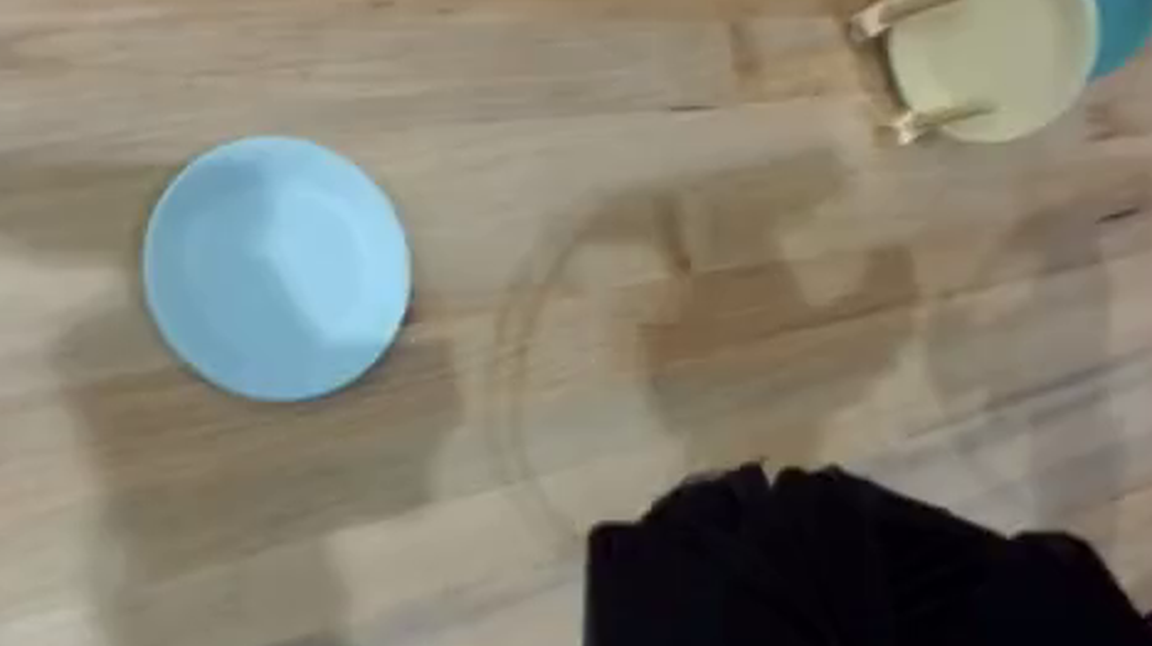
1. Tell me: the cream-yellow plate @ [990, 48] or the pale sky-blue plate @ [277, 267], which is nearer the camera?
The pale sky-blue plate.
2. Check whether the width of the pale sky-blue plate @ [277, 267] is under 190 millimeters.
Yes.
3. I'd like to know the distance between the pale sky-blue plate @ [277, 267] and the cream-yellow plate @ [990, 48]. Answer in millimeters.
407 millimeters.
